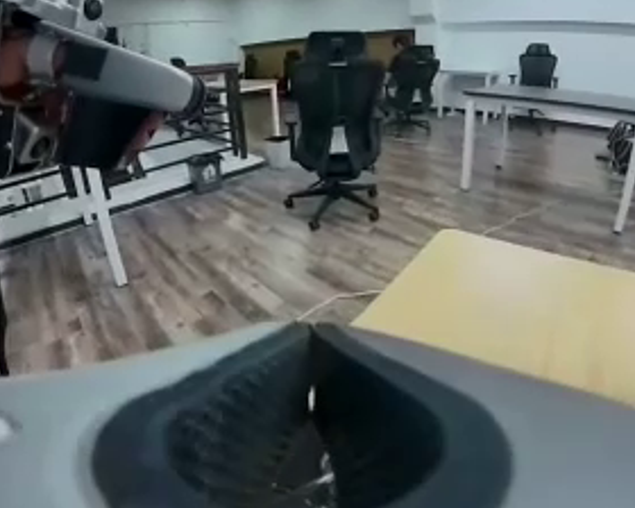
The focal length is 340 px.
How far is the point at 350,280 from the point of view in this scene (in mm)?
1708

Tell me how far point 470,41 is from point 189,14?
4625 millimetres

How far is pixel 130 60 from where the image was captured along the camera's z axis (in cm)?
15.0

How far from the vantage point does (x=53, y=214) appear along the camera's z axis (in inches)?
85.55

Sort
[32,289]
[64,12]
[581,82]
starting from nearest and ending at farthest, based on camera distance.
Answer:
[64,12] → [32,289] → [581,82]

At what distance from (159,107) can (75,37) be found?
6.6 cm

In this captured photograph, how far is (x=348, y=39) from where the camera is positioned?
4.857 ft

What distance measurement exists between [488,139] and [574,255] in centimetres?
241.5

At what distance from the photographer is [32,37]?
0.457 ft

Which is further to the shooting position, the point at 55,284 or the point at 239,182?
the point at 239,182

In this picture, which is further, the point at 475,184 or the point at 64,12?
the point at 475,184

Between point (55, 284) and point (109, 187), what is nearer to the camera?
point (55, 284)

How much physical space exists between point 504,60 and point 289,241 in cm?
445.6

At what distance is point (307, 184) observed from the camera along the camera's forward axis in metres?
2.75

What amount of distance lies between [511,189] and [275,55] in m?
4.63

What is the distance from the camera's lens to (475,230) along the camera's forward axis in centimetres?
202.4

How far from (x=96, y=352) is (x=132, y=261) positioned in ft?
2.25

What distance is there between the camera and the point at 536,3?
10.894 ft

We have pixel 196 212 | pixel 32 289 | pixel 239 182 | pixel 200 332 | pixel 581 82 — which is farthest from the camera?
pixel 581 82

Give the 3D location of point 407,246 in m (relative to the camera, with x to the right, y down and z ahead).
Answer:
(0.508, -0.035, 1.937)

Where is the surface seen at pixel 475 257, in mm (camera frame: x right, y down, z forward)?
(253, 14, 533)

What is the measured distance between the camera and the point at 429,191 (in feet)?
8.32

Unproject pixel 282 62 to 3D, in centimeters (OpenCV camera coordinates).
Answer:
(-62.1, -324.1, 517.6)
